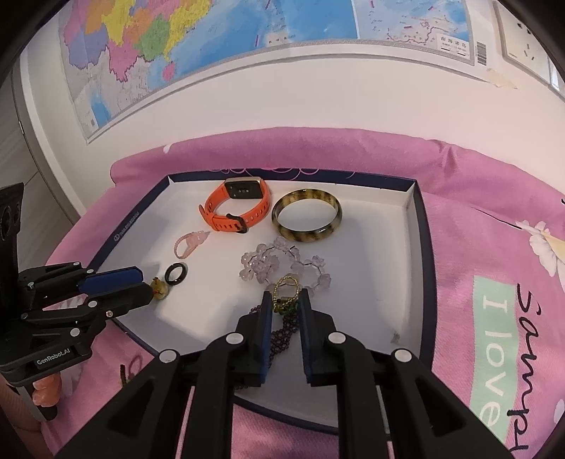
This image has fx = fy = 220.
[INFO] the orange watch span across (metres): 0.067
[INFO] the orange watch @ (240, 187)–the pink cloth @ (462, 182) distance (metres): 0.258
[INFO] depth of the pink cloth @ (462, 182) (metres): 0.184
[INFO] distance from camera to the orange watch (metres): 0.215
